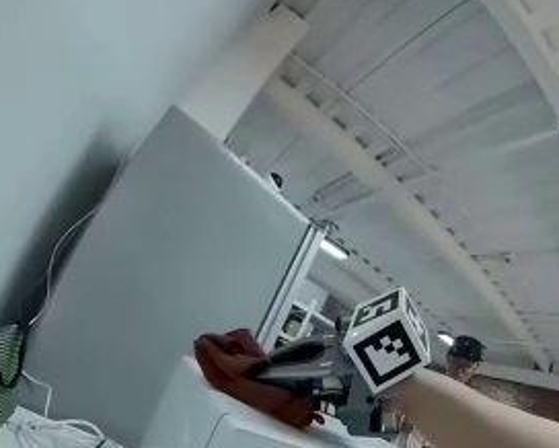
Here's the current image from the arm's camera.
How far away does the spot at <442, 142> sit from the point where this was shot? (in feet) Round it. 7 feet
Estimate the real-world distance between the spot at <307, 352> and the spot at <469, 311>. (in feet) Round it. 14 feet
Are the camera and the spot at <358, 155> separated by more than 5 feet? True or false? true
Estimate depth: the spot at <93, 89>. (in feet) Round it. 2 feet
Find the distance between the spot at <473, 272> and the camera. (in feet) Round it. 9 feet
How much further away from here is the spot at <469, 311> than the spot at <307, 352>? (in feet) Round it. 11 feet
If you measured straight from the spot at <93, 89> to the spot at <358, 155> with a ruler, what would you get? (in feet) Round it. 7 feet
